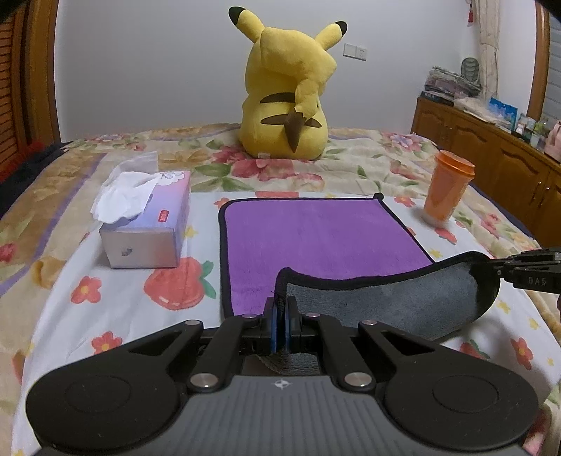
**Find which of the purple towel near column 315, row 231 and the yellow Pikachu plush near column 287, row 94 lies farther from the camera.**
The yellow Pikachu plush.

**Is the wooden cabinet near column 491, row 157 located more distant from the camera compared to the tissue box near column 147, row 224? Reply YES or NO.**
YES.

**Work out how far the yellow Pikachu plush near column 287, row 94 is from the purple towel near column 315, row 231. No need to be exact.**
16 inches.

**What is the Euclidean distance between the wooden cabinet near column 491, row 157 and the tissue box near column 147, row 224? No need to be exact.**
66 inches.

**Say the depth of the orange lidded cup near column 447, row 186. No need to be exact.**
16 inches.

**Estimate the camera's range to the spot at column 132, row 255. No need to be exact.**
10 inches.

